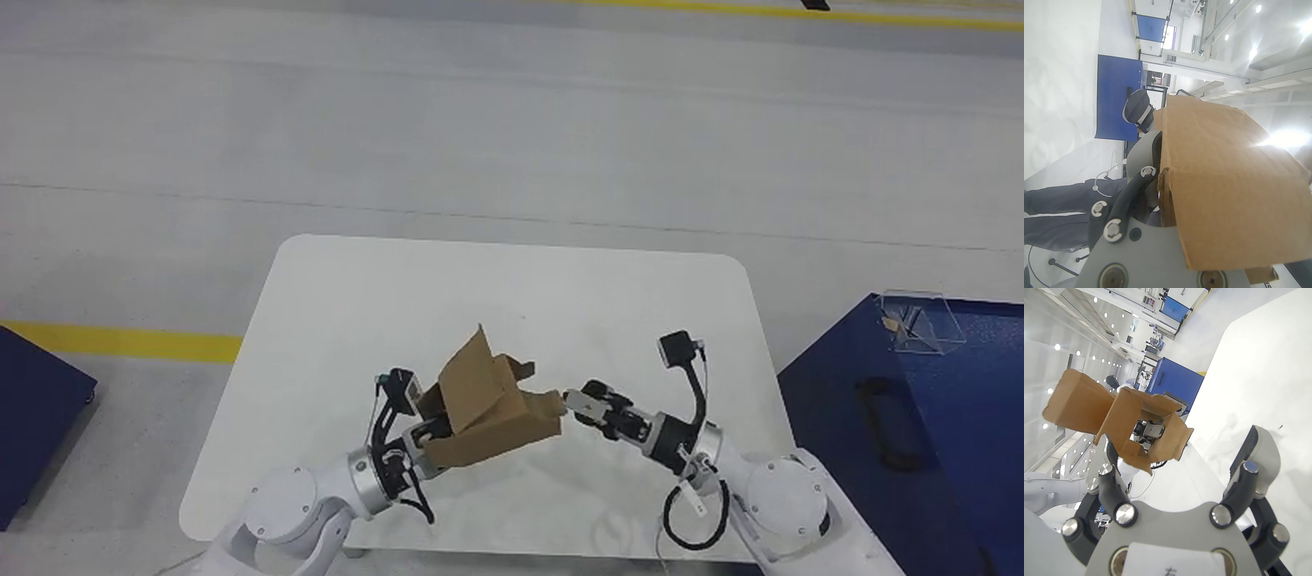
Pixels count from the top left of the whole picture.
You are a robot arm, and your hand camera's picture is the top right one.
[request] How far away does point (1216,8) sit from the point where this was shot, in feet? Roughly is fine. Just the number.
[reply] 15
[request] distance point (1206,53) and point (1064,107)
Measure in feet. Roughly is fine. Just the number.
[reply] 22
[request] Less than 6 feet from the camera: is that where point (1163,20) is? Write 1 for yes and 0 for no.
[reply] 0
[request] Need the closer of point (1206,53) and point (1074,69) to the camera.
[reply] point (1074,69)
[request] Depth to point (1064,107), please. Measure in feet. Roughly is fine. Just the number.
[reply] 1
